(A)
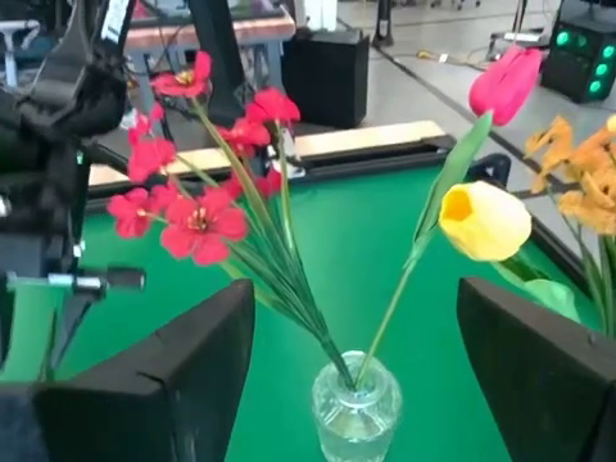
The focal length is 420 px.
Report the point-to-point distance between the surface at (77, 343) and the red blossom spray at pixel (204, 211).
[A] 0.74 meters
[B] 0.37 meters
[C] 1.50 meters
B
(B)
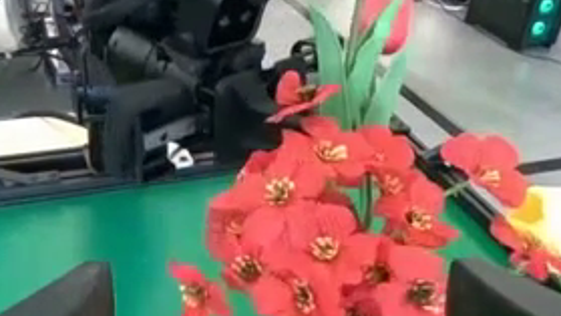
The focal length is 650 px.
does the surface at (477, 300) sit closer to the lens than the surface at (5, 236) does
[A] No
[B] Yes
B
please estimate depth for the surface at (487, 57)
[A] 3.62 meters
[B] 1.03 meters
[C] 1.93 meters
A
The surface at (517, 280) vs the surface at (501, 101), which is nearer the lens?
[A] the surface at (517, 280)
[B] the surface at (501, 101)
A
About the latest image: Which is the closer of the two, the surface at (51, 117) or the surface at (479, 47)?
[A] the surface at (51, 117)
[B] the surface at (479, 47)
A
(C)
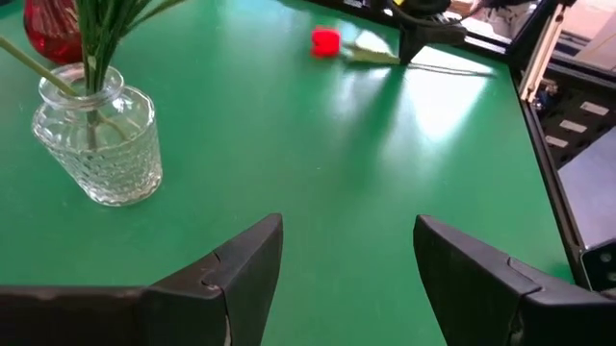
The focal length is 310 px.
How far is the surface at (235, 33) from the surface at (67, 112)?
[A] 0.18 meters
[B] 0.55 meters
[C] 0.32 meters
C
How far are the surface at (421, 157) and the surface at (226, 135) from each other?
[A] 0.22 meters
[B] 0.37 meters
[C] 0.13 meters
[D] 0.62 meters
A
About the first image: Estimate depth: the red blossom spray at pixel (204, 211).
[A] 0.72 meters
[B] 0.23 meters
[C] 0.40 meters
B
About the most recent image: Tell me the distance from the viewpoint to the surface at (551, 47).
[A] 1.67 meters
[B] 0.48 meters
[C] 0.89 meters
B
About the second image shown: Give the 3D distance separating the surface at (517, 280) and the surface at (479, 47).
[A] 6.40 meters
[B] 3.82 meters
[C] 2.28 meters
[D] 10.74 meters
B
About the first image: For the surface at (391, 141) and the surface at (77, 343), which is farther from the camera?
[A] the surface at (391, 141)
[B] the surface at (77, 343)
A
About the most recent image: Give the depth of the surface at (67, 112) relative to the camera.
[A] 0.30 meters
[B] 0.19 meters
B
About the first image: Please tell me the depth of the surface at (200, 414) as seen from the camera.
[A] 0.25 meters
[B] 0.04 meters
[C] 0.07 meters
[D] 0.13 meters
C
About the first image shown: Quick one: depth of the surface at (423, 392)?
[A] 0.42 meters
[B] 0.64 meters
A
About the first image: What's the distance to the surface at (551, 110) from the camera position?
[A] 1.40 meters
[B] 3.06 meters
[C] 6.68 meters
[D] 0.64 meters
B
